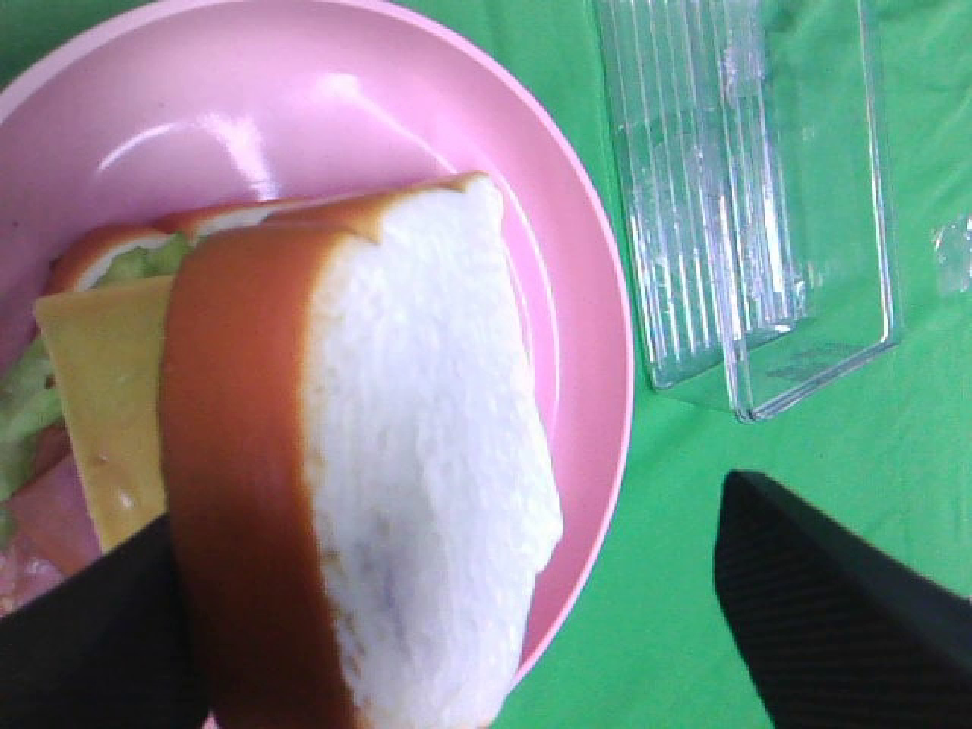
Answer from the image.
- Current distance from fingertips to the plate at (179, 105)?
(A) 20.7 centimeters (B) 13.4 centimeters
- B
